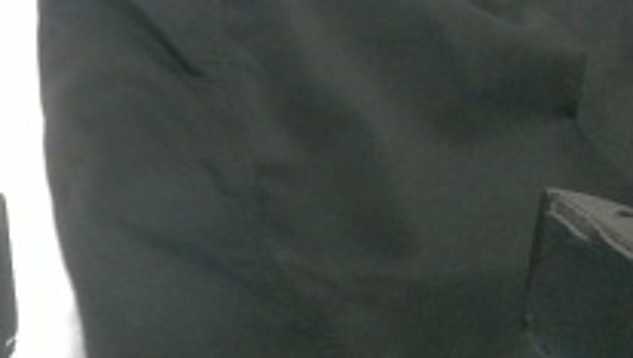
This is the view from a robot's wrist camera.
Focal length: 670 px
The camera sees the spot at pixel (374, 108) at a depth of 18.5 centimetres.
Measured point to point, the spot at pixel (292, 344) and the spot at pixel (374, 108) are 7.1 centimetres apart.
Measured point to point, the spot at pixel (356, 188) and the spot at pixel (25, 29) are 9.4 centimetres apart.
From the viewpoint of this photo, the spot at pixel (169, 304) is 13.6 centimetres away.
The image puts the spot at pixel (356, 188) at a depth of 17.3 centimetres.
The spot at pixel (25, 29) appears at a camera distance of 16.1 centimetres.
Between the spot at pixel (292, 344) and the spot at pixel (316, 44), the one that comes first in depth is the spot at pixel (292, 344).
